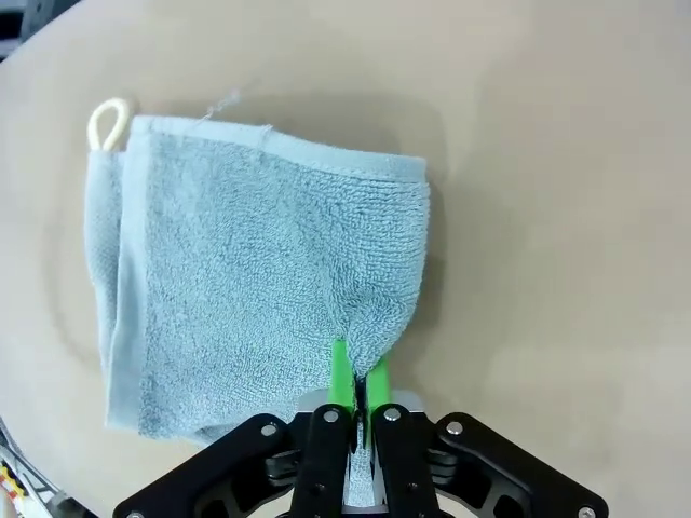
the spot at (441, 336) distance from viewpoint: 161mm
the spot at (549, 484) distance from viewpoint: 78mm
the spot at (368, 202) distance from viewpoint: 137mm
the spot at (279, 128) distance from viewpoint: 157mm
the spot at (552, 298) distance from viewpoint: 141mm
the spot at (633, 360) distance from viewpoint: 135mm
